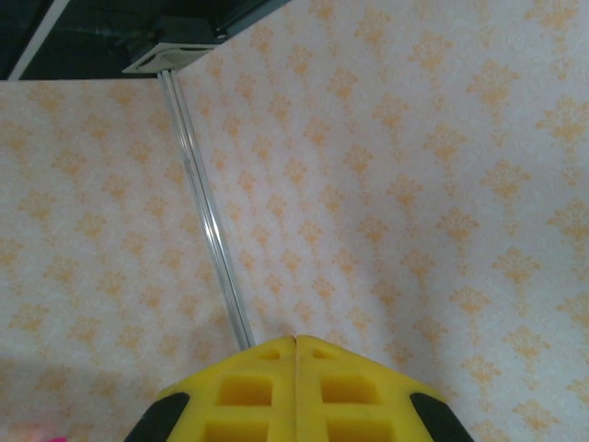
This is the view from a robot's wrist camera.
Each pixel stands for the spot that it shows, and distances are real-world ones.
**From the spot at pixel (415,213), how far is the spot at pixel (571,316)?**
The distance of the spot at pixel (415,213) from the spot at pixel (571,316) is about 9.6 inches.

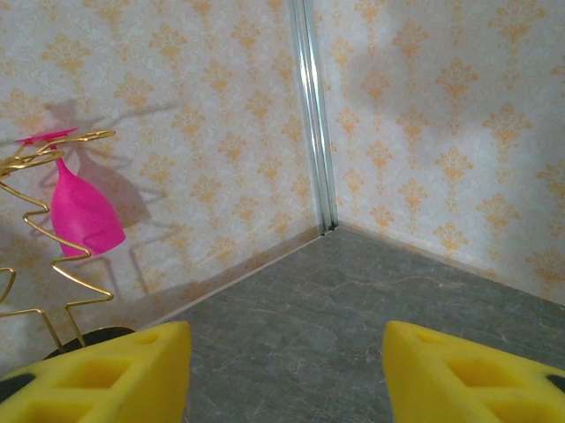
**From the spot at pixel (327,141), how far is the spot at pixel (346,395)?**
The distance of the spot at pixel (327,141) from the spot at pixel (346,395) is about 19.6 inches.

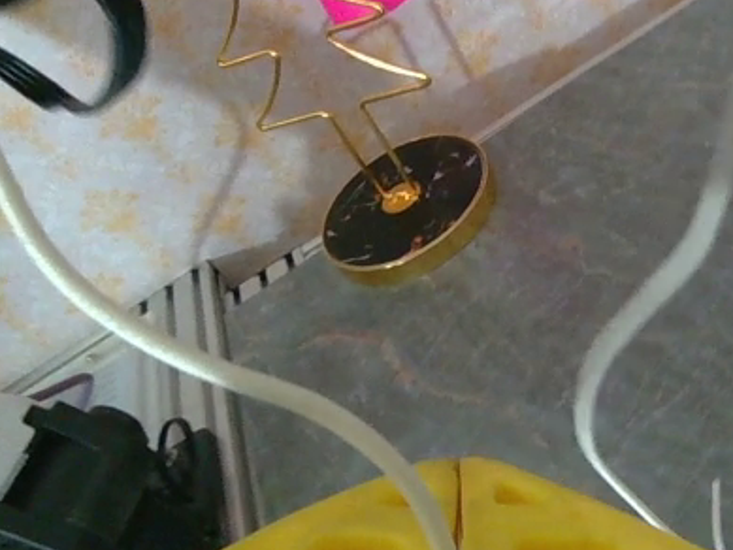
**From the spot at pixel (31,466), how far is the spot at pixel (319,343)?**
The distance of the spot at pixel (31,466) from the spot at pixel (319,343) is about 8.8 inches.

